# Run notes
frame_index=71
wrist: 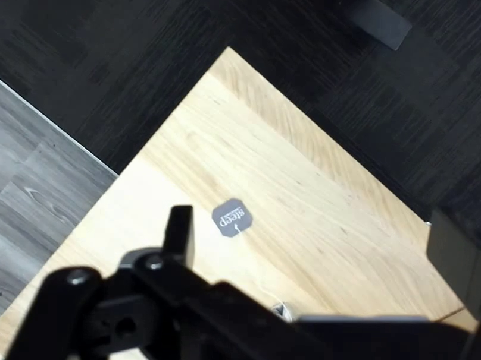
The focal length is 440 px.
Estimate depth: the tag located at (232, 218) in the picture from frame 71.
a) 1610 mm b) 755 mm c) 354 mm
c
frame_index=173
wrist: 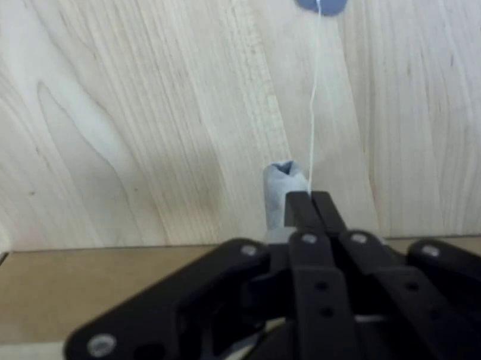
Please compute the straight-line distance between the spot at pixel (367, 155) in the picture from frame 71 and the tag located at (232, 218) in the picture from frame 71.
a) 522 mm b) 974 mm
b
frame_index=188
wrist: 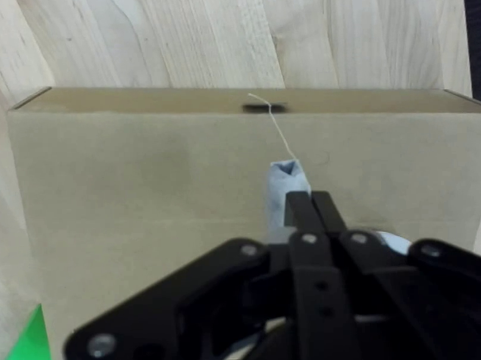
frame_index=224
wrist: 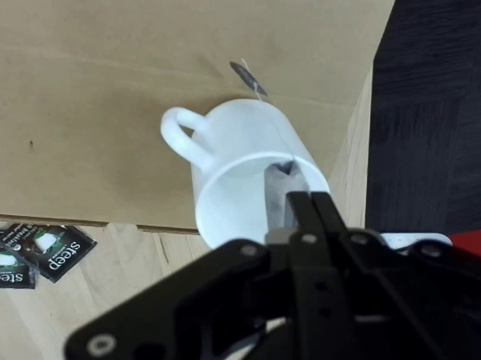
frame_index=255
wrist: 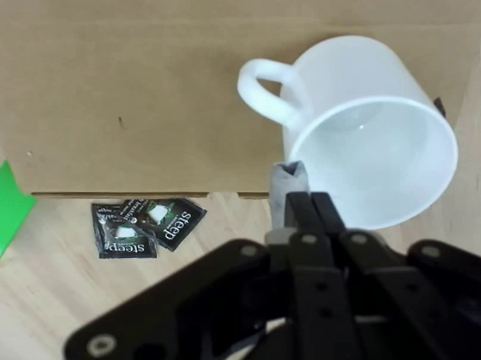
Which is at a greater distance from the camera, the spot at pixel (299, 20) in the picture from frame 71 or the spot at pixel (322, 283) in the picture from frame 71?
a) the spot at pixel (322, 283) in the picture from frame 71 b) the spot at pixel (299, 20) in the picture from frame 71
b
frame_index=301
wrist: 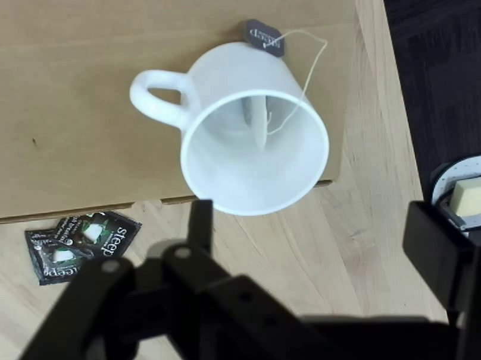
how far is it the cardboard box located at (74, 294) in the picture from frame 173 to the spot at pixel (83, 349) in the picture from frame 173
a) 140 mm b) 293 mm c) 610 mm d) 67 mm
a
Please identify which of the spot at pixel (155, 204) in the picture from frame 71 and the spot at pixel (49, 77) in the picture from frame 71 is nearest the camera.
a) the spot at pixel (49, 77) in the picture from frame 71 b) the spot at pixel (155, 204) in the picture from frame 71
b
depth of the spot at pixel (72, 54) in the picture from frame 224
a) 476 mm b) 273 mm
b
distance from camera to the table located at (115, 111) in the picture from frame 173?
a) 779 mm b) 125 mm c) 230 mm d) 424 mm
c
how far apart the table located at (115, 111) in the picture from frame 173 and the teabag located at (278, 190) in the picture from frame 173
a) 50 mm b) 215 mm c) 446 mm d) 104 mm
d
